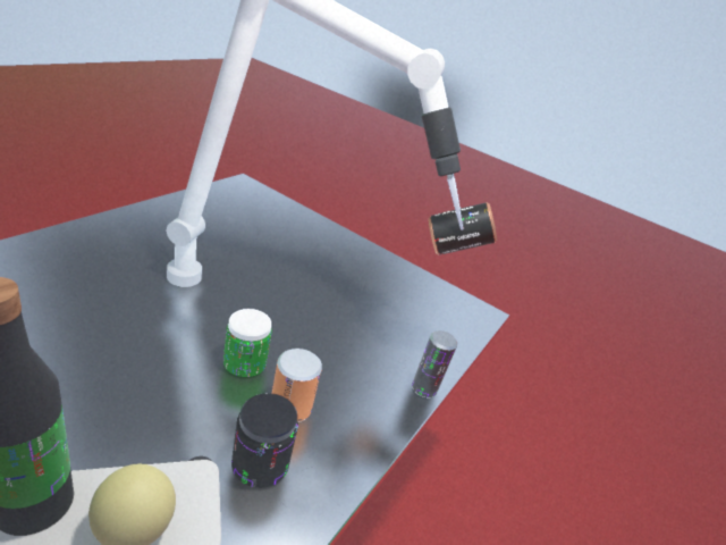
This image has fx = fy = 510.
Query: How far apart, point to point, are the can @ (433, 363) and the ball @ (132, 506) in centimeters?
Result: 62.7 centimetres.
Query: How far apart, point to point, are the surface at (283, 369) and the surface at (391, 302) in centimeters?
Result: 47.1 centimetres.
Query: How far apart, point to point, are the surface at (182, 261) and the surface at (117, 261) in centimeters?
Result: 16.7 centimetres.
Query: How far apart, point to point, are the surface at (660, 466) and the surface at (219, 324) in centimeters?
Result: 196.5 centimetres.
Query: Estimate the distance from the camera to the surface at (179, 278). In centimeters, please.
Result: 108.9 centimetres.
Query: What depth would a depth sensor at the camera report for the can @ (433, 363) in centimeters?
Result: 94.0 centimetres.
Query: I'd like the distance from the camera to the surface at (219, 324). In centimeters, please.
Result: 103.4 centimetres.
